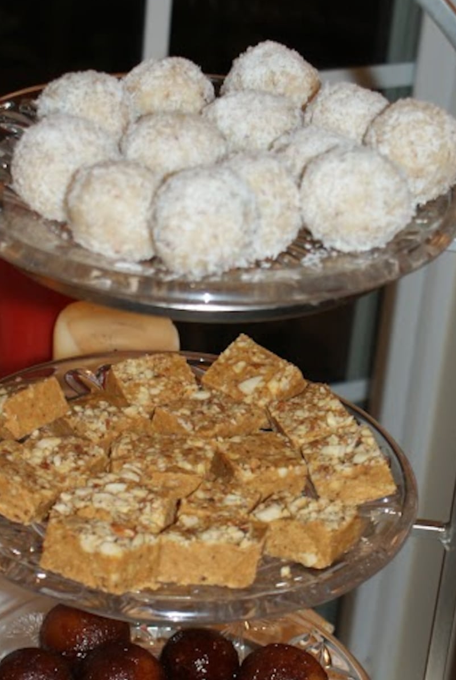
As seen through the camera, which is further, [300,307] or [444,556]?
[444,556]

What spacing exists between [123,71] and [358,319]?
62 centimetres

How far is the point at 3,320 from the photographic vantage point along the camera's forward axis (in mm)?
1309

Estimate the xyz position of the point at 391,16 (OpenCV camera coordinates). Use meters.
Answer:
(0.23, -0.45, 2.03)

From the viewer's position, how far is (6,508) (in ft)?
2.87

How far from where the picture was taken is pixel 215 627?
102 centimetres

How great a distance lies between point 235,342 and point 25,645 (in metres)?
0.26

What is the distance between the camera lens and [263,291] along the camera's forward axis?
728mm

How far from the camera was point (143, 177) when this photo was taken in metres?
0.77

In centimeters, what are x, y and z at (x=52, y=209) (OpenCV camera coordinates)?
(-10, -7, 80)

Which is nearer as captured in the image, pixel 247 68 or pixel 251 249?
pixel 251 249

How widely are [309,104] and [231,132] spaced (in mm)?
70

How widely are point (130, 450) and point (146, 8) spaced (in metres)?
1.05

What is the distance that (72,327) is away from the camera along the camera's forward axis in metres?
1.19

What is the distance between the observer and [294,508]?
0.87 meters

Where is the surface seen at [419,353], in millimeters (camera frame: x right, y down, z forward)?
(269, 19, 2044)

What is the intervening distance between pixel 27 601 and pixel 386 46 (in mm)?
1204

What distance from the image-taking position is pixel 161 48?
73.3 inches

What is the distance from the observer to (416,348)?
2.05 metres

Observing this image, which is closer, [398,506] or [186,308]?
[186,308]

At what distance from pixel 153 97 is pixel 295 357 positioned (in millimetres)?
1323
